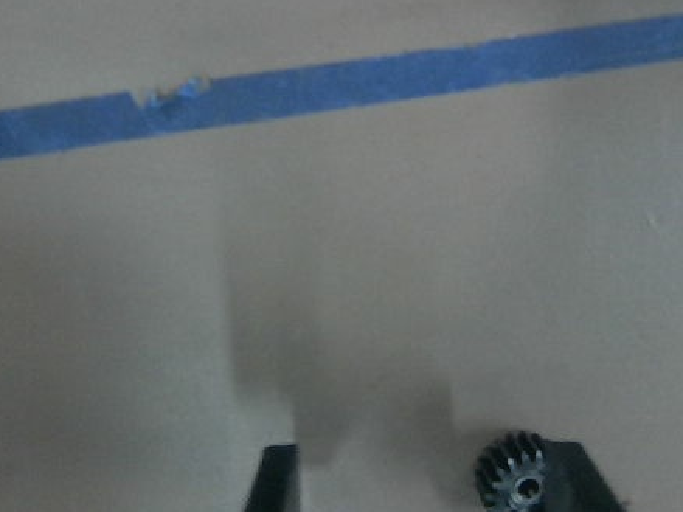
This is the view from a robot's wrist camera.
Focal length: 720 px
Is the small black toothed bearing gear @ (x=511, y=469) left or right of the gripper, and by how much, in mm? 21 millimetres to the right.
